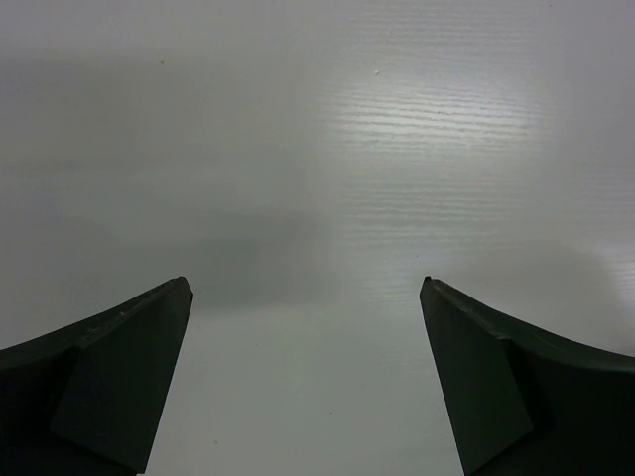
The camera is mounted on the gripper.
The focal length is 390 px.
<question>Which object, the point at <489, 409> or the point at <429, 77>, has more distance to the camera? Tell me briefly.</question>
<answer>The point at <429, 77>, it's more distant.</answer>
